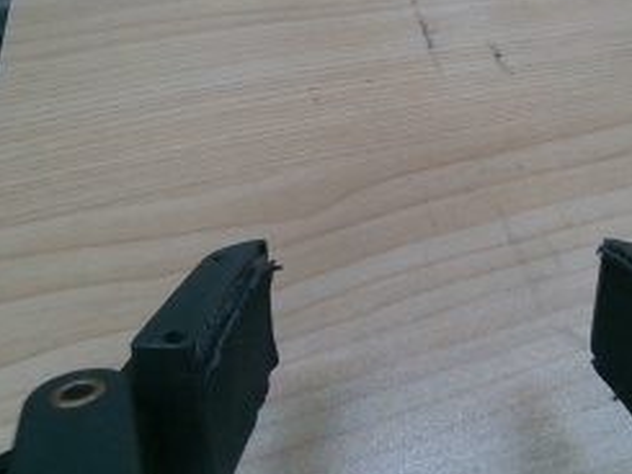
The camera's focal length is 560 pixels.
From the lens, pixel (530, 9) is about 18.8 centimetres away.
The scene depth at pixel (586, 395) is 11.2 centimetres.
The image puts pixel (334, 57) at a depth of 18.3 centimetres.
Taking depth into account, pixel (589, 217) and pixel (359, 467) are 8.4 centimetres apart.
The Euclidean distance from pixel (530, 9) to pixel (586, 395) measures 13.8 centimetres.
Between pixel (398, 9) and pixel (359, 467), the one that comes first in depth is pixel (359, 467).
